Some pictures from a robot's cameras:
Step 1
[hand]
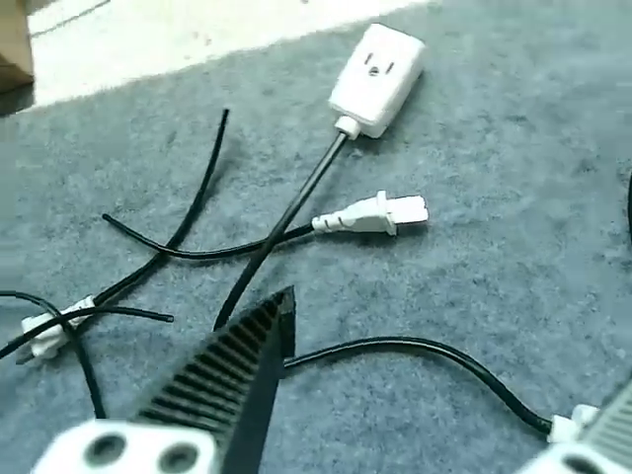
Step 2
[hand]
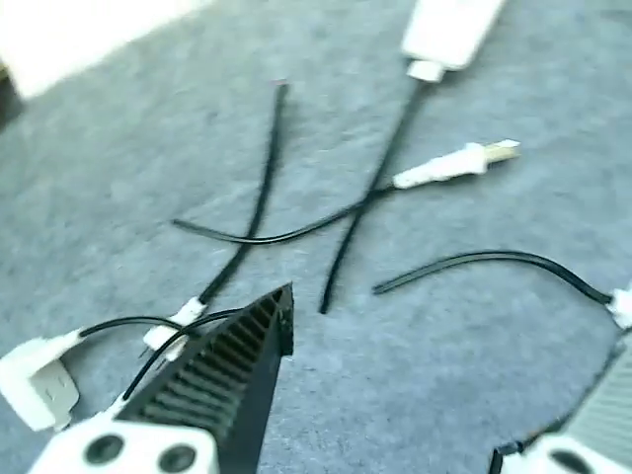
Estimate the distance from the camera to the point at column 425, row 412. 26.6cm
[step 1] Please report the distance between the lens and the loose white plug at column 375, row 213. 20.2cm
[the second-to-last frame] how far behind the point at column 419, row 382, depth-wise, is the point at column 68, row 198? 6.1cm
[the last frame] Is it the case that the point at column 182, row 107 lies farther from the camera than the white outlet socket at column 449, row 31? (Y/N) Y
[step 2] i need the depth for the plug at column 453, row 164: 20.0cm
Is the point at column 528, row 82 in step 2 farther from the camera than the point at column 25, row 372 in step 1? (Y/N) N
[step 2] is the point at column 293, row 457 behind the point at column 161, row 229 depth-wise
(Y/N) Y
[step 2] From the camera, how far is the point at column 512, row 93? 20.5cm
